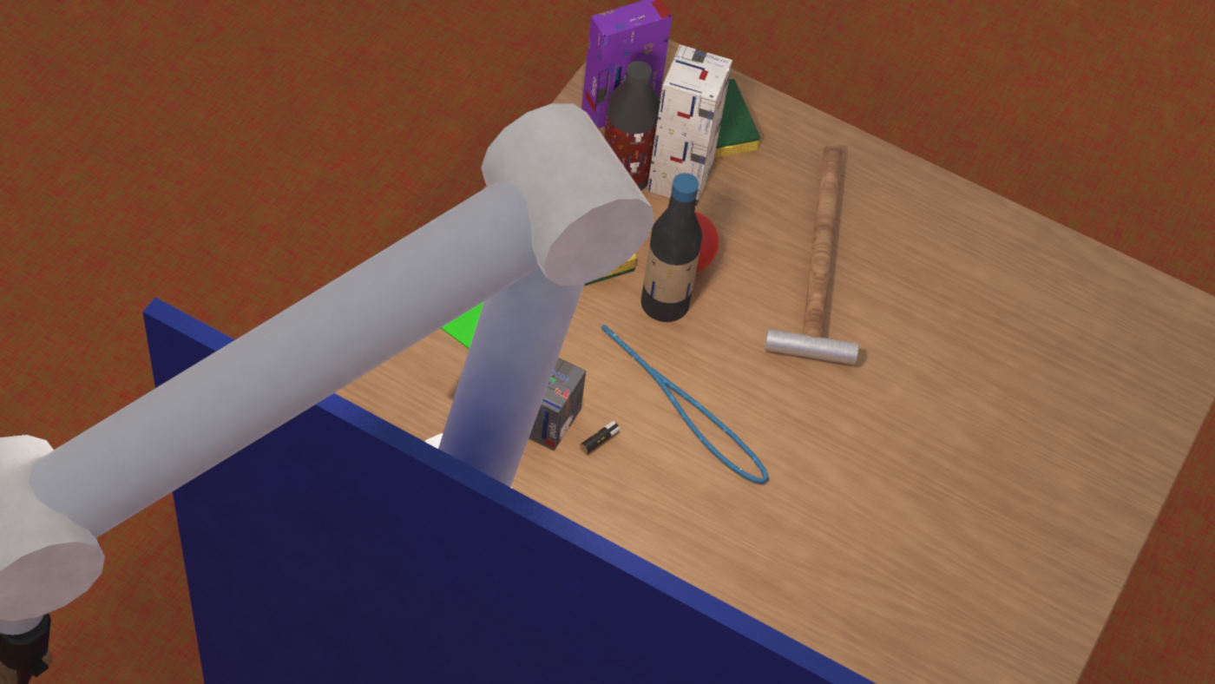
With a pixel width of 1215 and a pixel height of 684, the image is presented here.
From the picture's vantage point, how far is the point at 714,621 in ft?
6.167

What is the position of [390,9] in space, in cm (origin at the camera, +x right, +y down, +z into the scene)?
(-38.6, -59.1, 381.9)

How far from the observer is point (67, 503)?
6.028ft

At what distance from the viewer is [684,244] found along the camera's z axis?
8.195 ft

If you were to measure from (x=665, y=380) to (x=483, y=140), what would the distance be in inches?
47.35

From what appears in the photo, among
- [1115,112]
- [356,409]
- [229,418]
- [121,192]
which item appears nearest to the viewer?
[229,418]

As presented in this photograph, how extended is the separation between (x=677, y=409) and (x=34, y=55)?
1.671m

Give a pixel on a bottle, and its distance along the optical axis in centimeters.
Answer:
[673, 254], 250.6 centimeters

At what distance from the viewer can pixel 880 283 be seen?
2677 millimetres

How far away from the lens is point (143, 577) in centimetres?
313.6

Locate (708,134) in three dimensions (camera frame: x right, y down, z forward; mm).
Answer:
(123, -252, 2610)

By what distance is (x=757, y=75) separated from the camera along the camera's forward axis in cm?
379.9

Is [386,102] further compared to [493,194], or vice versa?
[386,102]

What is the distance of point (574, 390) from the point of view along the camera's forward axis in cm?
245.8

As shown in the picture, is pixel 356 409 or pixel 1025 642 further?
pixel 1025 642

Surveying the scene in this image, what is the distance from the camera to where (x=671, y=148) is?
8.704 ft

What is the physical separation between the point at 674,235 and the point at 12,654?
90.9cm

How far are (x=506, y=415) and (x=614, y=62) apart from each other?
0.752 m
